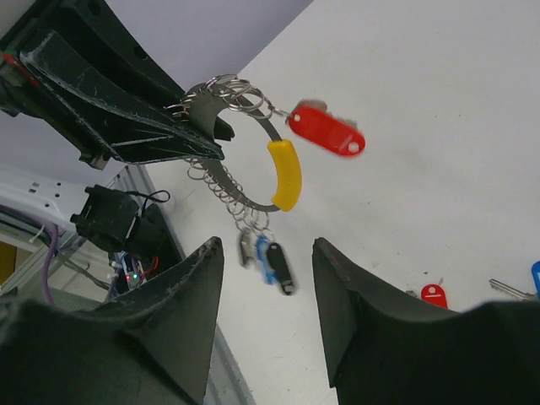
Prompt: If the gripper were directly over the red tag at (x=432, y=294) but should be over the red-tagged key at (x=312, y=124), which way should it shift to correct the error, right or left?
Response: left

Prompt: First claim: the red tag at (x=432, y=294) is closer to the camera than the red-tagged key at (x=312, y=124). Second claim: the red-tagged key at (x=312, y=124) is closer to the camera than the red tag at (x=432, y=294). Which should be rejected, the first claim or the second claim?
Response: the first claim

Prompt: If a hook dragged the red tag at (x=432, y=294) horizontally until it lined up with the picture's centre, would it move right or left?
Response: left

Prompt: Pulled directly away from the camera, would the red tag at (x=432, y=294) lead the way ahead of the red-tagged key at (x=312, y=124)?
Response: yes

